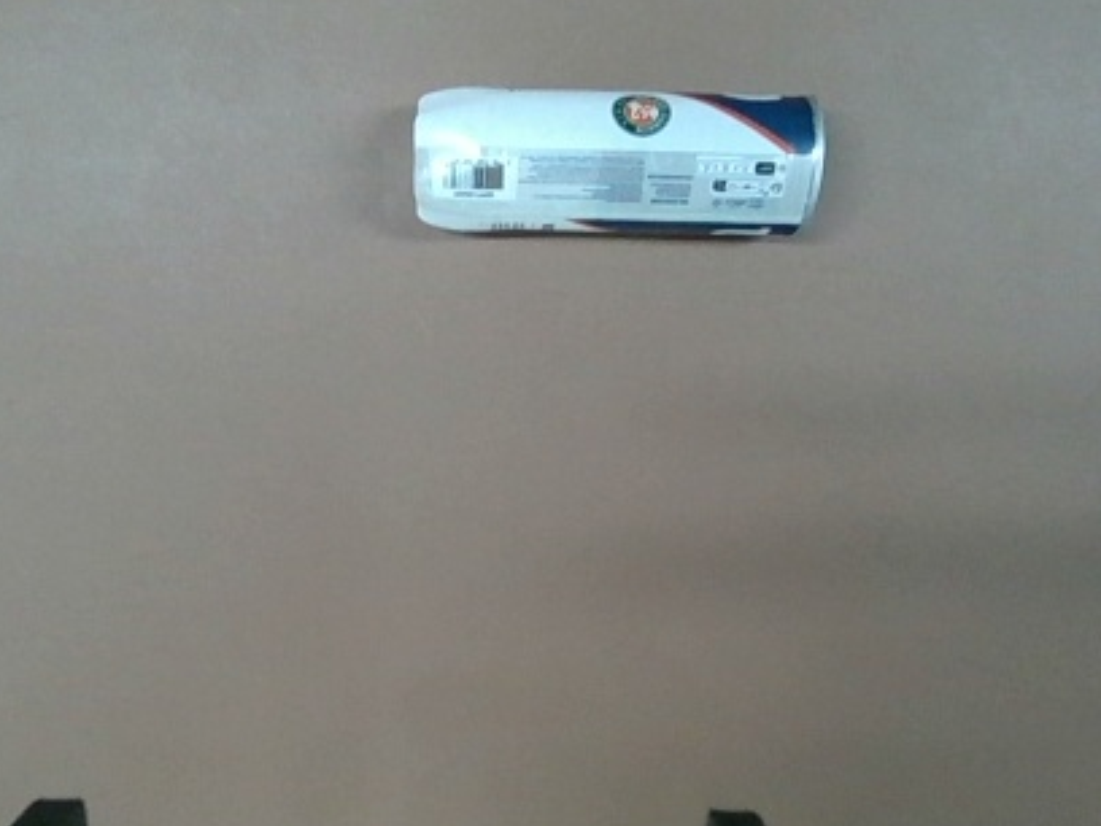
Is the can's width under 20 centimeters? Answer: Yep.
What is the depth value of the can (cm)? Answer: 53.7 centimeters.
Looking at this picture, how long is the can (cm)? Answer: 20.8 centimeters.
